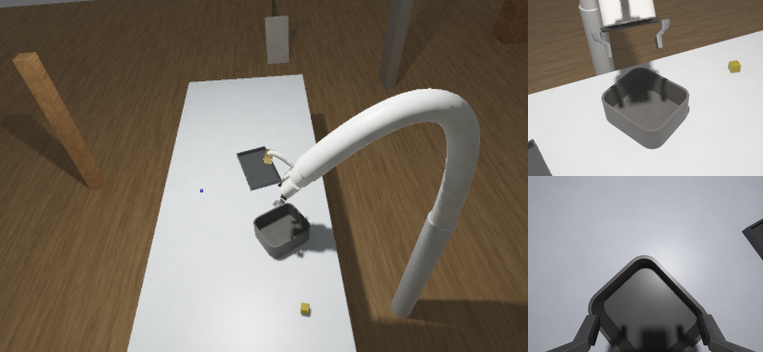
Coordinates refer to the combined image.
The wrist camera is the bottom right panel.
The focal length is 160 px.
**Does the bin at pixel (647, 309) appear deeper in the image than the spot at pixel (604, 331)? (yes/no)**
yes

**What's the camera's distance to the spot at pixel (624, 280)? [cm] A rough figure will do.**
About 32 cm.

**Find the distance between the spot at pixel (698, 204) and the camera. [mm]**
Maybe 334 mm.

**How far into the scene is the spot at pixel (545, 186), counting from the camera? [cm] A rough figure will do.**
That's 38 cm.

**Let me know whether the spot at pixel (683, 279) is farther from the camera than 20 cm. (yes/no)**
yes

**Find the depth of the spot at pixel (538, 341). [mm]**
The camera is 318 mm from the spot at pixel (538, 341).

